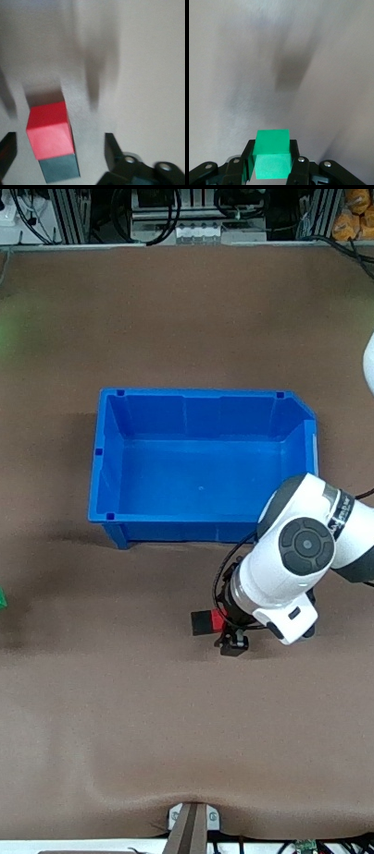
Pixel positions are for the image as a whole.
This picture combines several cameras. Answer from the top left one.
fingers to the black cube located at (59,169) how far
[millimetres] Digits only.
22
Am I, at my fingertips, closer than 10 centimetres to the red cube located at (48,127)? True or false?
true
